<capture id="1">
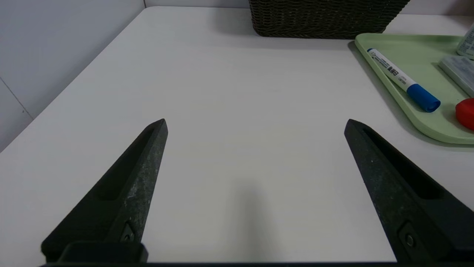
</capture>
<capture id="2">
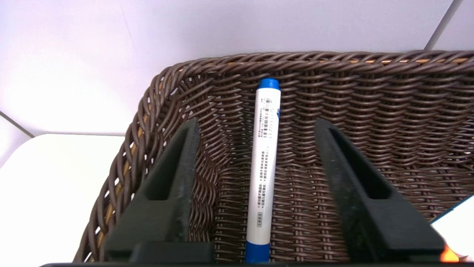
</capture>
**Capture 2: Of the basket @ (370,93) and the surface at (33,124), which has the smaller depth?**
The basket @ (370,93) is in front.

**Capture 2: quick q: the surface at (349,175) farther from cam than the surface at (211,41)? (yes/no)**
No

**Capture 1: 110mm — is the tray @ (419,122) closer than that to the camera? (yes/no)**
No

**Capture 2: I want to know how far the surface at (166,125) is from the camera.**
156mm.

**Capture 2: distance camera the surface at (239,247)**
Around 181mm.

